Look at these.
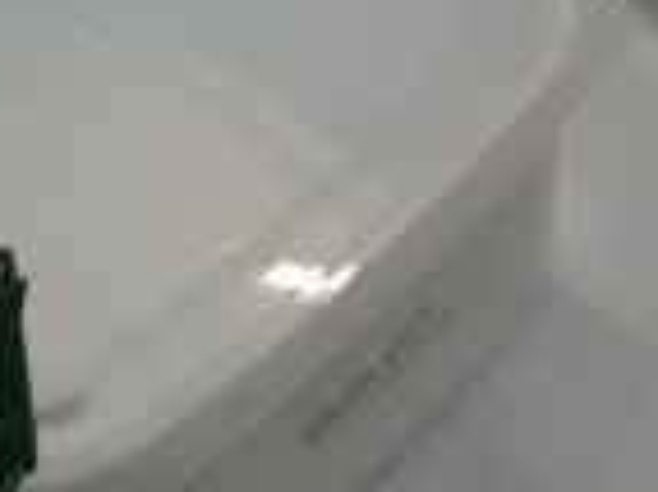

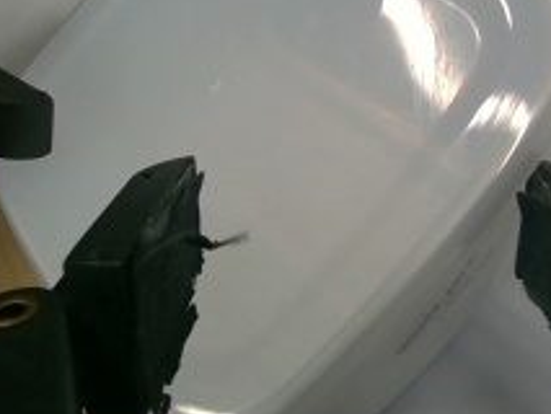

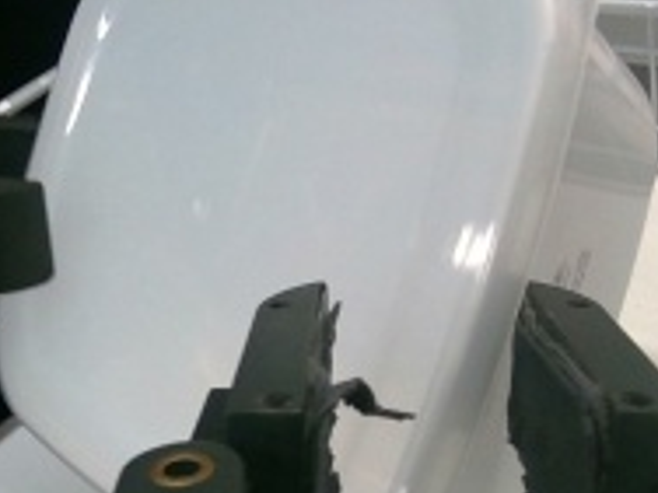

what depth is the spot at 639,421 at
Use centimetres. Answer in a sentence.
Relative to the camera, the spot at 639,421 sits at a depth of 7.0 centimeters.
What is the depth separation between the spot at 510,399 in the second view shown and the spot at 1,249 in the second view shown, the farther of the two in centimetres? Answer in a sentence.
Relative to the spot at 510,399 in the second view shown, the spot at 1,249 in the second view shown is further back by 10.6 centimeters.
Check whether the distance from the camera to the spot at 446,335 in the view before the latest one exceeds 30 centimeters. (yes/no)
no
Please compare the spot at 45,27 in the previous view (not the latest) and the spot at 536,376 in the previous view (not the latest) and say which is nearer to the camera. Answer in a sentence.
Between the spot at 45,27 in the previous view (not the latest) and the spot at 536,376 in the previous view (not the latest), the one more in the foreground is the spot at 536,376 in the previous view (not the latest).
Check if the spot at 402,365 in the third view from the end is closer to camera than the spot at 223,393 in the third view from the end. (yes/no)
no
